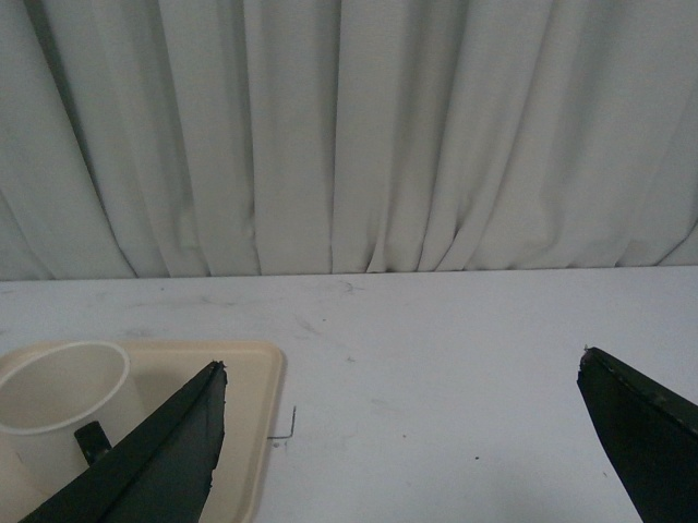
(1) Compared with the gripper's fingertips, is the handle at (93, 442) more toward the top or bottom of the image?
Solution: bottom
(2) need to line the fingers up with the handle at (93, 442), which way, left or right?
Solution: left
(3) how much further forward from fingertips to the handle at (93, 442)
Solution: 12.1 cm
